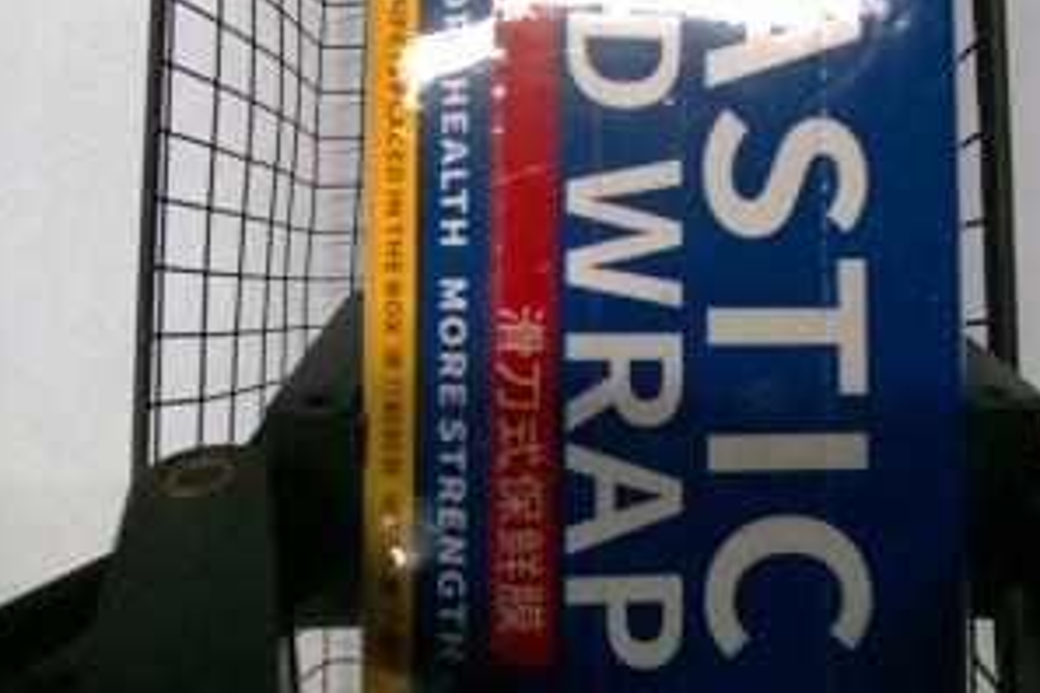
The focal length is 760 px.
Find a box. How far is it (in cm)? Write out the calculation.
Position in the image: (667, 351)
Endpoints: (369, 273), (954, 273)
Size in the image = 954 − 369 = 585 px
Actual size ≈ 4.4 cm
Distance from the camera = focal length × actual size ÷ size in the image = 760 × 4.4 ÷ 585 = 5.7 cm
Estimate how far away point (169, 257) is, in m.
0.227
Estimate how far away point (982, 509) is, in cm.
6.2
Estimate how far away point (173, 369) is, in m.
0.225
